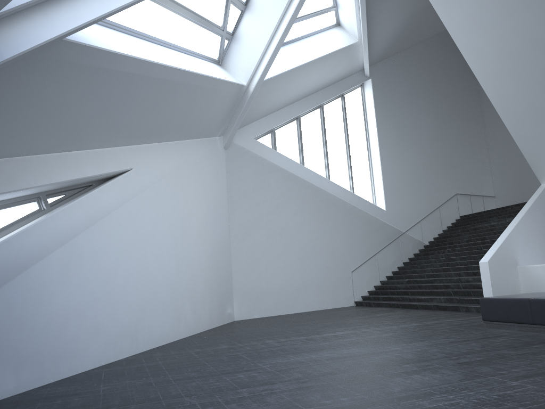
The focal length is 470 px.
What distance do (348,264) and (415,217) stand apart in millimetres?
4759

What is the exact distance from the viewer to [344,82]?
19.6m

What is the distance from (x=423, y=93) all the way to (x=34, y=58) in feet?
66.0

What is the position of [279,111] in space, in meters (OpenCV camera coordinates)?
(0.26, -3.42, 17.37)

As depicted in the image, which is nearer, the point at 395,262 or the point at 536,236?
the point at 536,236

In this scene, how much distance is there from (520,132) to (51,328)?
13856 mm

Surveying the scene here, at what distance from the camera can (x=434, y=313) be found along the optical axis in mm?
12451

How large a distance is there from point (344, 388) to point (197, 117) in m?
8.87

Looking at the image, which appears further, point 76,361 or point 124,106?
point 124,106

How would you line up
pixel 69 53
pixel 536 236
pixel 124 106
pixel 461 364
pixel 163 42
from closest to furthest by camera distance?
pixel 461 364 → pixel 69 53 → pixel 124 106 → pixel 163 42 → pixel 536 236

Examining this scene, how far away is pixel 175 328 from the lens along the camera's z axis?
10643mm

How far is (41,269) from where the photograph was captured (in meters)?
6.61

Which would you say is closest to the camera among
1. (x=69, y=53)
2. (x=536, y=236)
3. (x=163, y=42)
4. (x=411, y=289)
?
(x=69, y=53)

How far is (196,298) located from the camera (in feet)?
39.3

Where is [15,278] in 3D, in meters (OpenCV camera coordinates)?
(-3.33, 0.96, 6.13)

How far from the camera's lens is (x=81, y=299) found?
7411mm

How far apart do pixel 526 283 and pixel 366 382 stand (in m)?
9.36

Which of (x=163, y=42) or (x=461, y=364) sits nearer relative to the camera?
(x=461, y=364)

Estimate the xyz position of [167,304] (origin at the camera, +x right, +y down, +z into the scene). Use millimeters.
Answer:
(-2305, 2189, 10351)

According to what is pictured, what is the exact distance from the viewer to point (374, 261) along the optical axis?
18878 mm

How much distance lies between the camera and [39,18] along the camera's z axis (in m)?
5.22

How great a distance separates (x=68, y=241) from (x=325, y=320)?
7.56 meters

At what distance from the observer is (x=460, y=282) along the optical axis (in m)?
14.6
